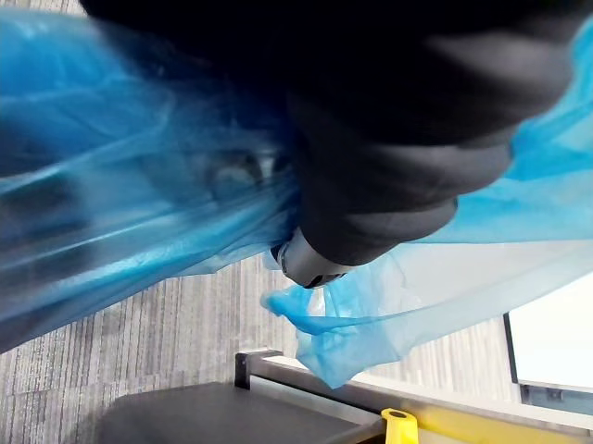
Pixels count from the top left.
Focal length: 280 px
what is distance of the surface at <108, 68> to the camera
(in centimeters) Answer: 6.3 centimetres
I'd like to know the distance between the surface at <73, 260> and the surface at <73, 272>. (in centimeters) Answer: 0.5 centimetres
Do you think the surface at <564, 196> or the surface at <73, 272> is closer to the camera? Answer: the surface at <73, 272>
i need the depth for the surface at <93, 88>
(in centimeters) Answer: 6.4 centimetres
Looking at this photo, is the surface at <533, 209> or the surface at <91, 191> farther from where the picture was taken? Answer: the surface at <533, 209>
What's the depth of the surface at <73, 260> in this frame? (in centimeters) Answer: 8.5 centimetres
